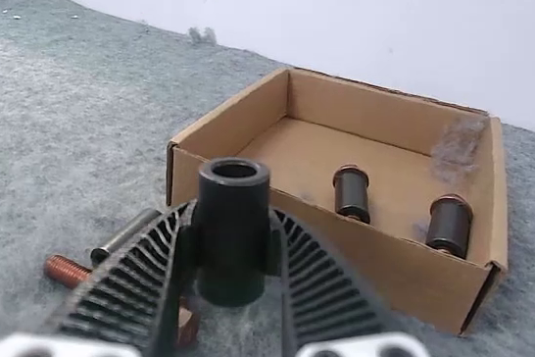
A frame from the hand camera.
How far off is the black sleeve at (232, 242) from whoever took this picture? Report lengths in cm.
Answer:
11.3 centimetres or so.
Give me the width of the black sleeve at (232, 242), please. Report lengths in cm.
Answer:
Close to 2.0 centimetres.
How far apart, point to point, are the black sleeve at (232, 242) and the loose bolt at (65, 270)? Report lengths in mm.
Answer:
Roughly 118 millimetres in a straight line.
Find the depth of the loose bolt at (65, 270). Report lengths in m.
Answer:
Roughly 0.196 metres from the viewpoint.
